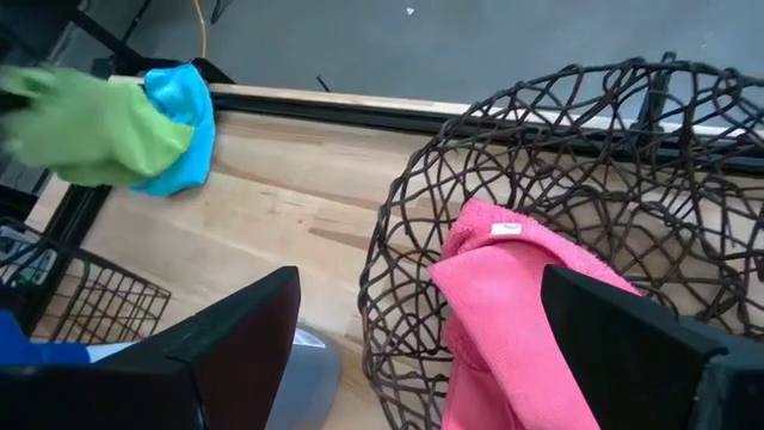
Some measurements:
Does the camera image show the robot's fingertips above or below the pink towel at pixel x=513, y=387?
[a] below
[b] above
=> [b]
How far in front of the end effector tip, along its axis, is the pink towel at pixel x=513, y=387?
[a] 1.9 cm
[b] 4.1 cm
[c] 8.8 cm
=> [c]
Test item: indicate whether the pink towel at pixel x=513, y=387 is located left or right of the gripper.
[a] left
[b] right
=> [b]
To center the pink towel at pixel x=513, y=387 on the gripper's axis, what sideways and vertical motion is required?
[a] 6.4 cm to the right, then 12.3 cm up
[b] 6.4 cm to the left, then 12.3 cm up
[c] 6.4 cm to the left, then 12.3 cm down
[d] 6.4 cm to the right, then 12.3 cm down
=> [d]
